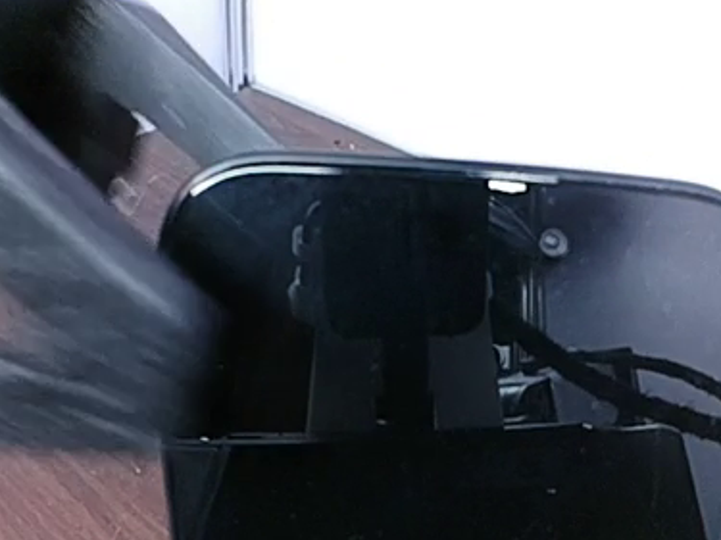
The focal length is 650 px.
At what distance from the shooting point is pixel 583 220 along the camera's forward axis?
6.6 centimetres

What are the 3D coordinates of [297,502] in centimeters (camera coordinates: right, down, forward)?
(-0.7, 2.6, 6.9)

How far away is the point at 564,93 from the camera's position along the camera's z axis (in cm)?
57.9

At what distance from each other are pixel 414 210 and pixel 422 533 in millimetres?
36

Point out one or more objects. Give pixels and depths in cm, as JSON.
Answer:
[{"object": "phone", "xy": [464, 467], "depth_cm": 7.0}]

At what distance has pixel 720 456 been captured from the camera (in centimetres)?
7.0

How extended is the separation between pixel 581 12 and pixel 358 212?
1.811 feet

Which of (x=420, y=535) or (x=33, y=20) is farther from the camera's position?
(x=33, y=20)

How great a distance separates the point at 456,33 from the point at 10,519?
1.877 ft

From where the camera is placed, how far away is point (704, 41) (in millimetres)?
468

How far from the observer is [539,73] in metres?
0.59

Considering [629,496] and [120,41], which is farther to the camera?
[120,41]

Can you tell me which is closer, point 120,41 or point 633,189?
point 633,189

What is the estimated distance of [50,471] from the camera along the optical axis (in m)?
0.38

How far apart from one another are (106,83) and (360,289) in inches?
3.21

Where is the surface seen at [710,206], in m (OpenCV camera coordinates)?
(0.039, -0.008, 0.066)

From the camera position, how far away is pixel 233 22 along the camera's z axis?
0.80 m

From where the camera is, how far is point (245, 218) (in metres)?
0.07
